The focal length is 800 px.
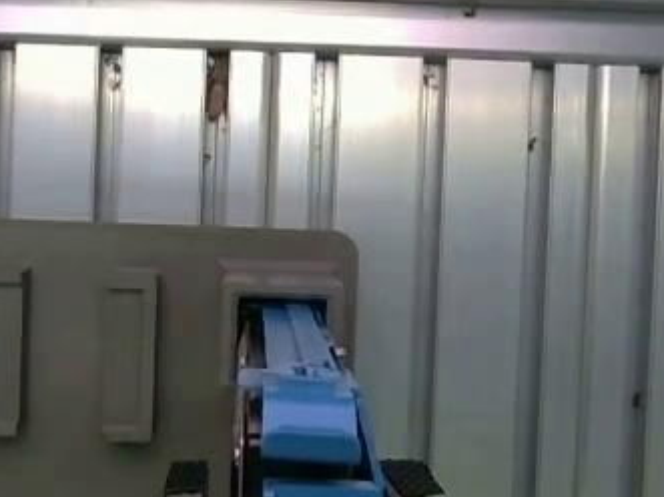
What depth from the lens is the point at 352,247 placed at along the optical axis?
0.292 meters

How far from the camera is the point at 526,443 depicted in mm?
314

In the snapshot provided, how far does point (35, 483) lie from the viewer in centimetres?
28.6

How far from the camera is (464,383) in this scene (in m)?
0.307

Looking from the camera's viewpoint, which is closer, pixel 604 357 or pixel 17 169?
pixel 17 169

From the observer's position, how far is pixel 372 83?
294 millimetres

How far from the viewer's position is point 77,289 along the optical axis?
28.1cm

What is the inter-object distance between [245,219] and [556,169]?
0.383 feet

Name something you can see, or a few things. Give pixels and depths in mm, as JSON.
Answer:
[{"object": "disk", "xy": [299, 357], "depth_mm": 189}]

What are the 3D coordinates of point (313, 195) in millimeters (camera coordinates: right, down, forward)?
(-7, -20, 297)

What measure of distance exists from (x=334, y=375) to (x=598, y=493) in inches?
7.28

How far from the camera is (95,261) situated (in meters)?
0.281

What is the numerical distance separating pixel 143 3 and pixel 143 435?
156mm

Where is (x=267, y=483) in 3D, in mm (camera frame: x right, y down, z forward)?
(-12, 42, 144)

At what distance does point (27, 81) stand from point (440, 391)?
7.55 inches

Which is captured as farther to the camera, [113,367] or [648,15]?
[648,15]

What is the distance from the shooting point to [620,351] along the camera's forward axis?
1.023ft
